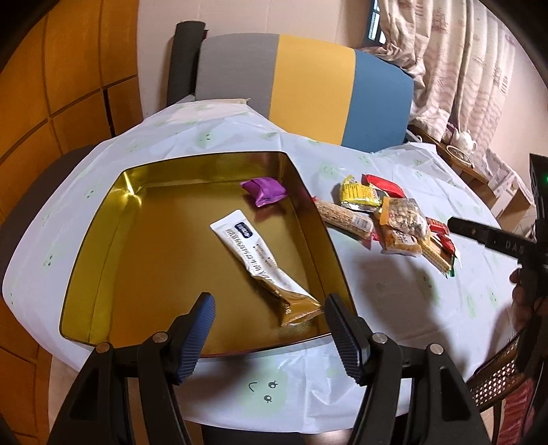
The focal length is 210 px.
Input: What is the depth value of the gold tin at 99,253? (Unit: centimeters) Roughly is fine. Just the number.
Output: 20
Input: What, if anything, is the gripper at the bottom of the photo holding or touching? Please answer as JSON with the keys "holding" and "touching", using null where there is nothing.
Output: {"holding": null, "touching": null}
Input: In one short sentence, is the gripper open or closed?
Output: The gripper is open.
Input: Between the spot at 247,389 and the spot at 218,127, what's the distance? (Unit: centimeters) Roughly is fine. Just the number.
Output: 51
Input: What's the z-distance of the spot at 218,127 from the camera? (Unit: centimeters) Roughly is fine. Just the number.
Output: 44
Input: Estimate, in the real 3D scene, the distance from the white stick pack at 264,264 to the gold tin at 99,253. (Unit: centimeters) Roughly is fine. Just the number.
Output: 21
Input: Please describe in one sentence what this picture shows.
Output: A black gripper is positioned over a table with a pale patterned covering, on which stand a large gold-coloured container with two wrappers or packets inside it and a group of colourful packets beside it.
